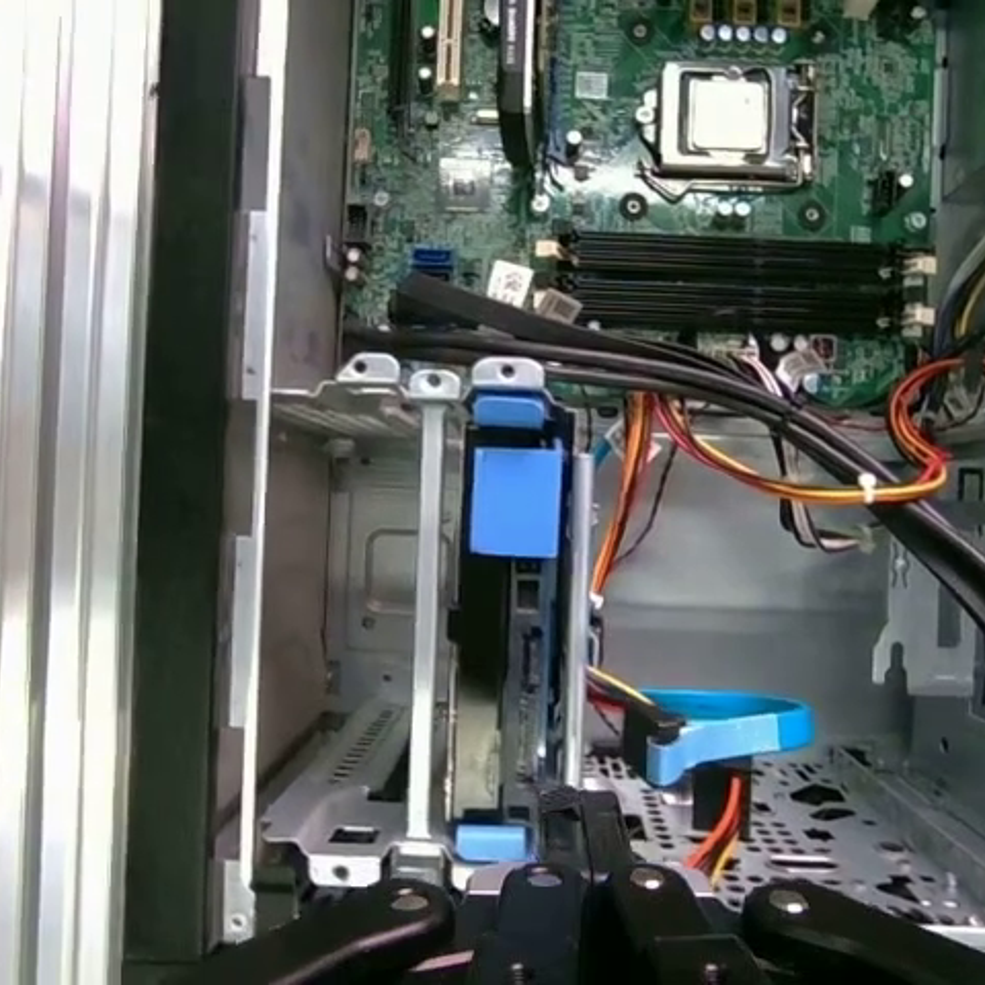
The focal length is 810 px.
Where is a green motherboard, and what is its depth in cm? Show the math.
Pixel: (438, 189)
Edges: (351, 162), (934, 162)
Size in pixels = 934 - 351 = 583 px
Real size ~ 24.3 cm
Depth = focal length * real size / size in pixels = 810 * 24.3 / 583 = 33.8 cm
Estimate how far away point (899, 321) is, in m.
0.323
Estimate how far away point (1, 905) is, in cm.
35.0
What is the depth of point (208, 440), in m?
0.181
